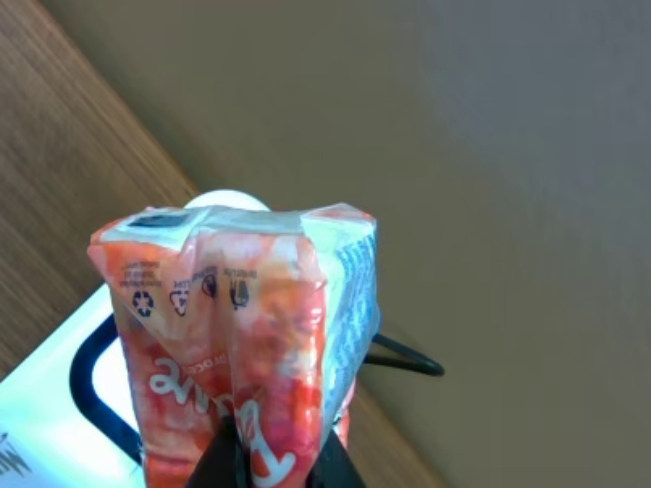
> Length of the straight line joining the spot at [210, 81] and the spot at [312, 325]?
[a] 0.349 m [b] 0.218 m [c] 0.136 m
[b] 0.218 m
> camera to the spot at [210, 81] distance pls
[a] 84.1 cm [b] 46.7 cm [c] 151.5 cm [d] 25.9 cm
[d] 25.9 cm
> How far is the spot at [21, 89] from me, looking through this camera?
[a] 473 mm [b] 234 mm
[b] 234 mm
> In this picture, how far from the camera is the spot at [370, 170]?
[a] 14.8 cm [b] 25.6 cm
[b] 25.6 cm
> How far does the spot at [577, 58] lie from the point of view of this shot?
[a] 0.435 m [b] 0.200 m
[b] 0.200 m
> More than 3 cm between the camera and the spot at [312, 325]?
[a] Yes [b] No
[a] Yes
